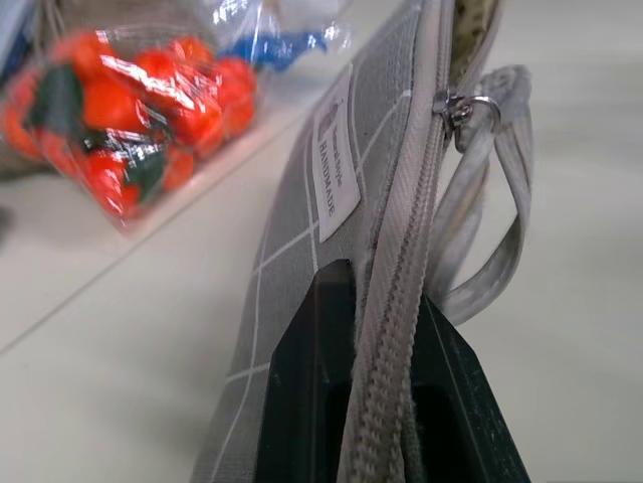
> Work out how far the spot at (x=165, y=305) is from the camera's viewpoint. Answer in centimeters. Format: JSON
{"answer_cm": 18.6}
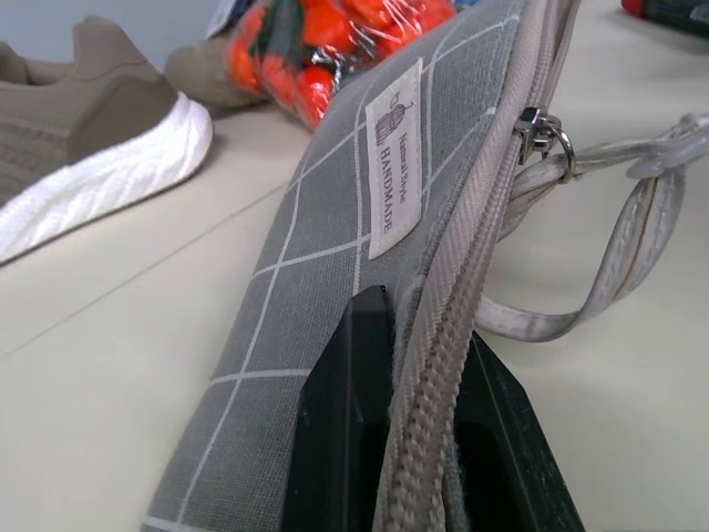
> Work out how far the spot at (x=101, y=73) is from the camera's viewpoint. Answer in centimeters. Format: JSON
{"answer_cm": 26.9}
